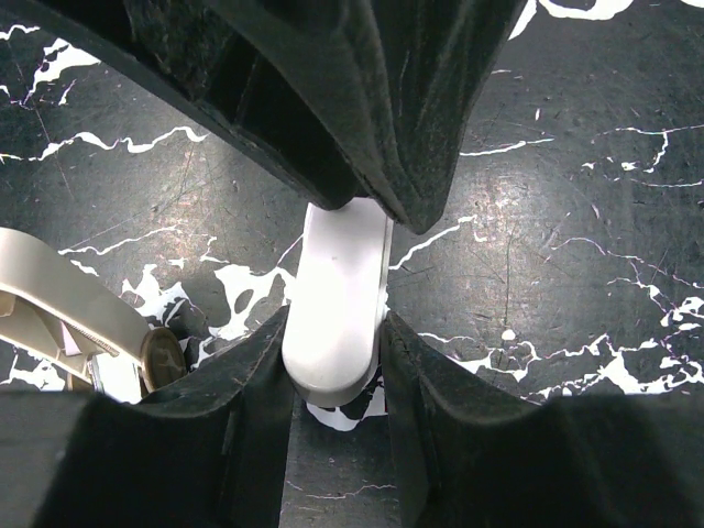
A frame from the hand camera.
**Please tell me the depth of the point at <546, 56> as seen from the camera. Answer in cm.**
about 15.5 cm

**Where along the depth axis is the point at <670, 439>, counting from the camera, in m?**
about 0.031 m

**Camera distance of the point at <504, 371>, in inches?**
about 5.8 in

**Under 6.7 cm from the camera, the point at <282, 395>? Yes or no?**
no

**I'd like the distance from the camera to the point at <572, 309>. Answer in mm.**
about 148 mm

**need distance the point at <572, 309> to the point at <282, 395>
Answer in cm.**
about 10.3 cm

